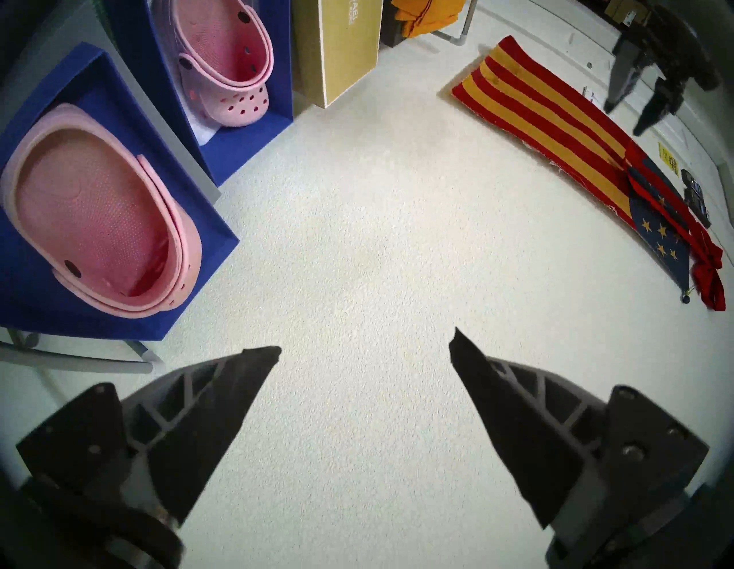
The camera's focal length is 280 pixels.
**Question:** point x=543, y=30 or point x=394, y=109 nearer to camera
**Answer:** point x=394, y=109

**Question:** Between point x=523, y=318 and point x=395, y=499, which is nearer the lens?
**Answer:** point x=395, y=499

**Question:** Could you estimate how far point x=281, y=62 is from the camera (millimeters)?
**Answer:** about 327 mm

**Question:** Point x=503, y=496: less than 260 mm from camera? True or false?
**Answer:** false

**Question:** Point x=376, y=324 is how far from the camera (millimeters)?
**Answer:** about 386 mm

